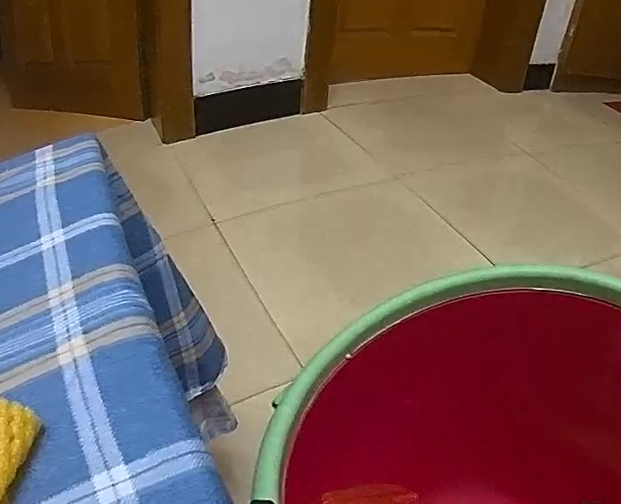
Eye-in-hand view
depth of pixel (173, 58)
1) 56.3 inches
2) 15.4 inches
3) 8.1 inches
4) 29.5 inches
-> 1
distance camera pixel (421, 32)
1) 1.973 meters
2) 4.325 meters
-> 1
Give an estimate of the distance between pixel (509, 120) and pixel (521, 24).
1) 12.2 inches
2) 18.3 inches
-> 2
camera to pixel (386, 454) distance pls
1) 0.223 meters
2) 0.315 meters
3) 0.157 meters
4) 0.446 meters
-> 2
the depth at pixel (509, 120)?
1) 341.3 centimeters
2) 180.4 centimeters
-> 2
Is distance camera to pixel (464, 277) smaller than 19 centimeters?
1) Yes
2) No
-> 2
